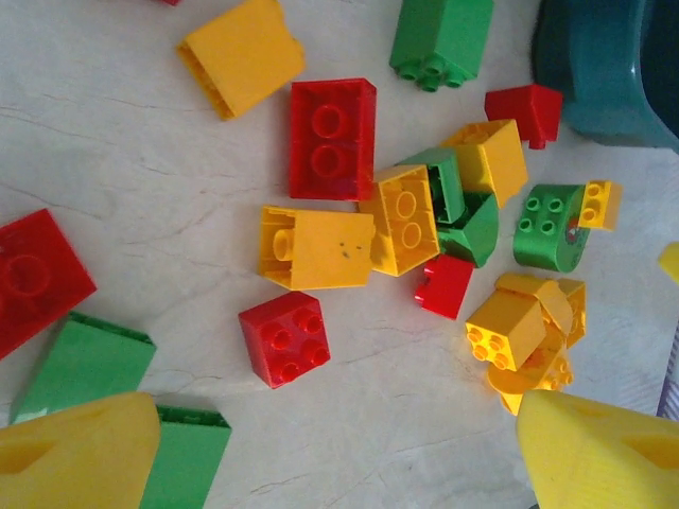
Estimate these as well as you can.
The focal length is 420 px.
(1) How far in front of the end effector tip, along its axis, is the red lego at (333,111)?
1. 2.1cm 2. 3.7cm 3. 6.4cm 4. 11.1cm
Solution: 4. 11.1cm
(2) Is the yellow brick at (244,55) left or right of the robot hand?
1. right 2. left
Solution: 2. left
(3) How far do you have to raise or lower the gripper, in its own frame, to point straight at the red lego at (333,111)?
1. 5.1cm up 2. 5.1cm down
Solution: 1. 5.1cm up
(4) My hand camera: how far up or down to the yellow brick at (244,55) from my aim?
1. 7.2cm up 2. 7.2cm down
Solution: 1. 7.2cm up
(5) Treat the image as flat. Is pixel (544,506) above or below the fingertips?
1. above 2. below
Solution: 2. below
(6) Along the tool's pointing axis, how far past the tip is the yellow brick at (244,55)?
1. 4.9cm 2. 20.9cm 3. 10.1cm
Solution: 3. 10.1cm
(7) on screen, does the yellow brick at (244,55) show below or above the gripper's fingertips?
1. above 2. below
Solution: 1. above
